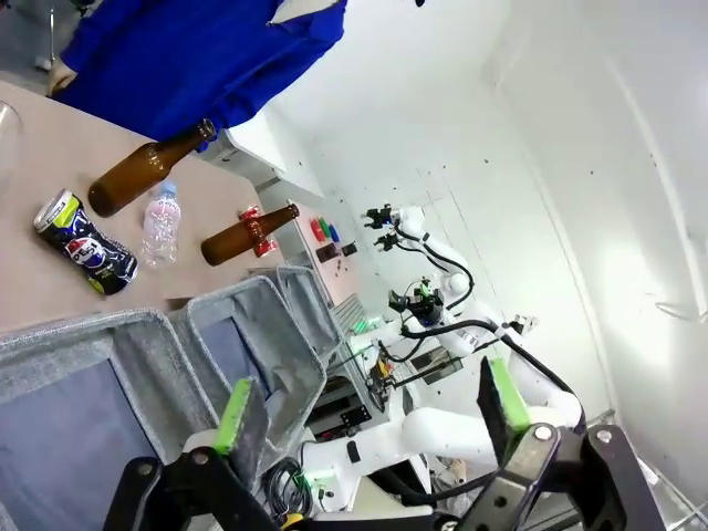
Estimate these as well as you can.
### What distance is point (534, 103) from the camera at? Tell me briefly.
Estimated at 2.58 m.

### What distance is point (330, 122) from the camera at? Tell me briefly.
Estimated at 3.21 m.

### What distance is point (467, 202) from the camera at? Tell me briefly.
Estimated at 3.24 m.

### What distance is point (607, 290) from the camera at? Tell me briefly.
Estimated at 2.71 m.

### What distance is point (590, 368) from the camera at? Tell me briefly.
Estimated at 3.20 m.

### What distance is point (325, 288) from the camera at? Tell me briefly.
Estimated at 1.92 m.

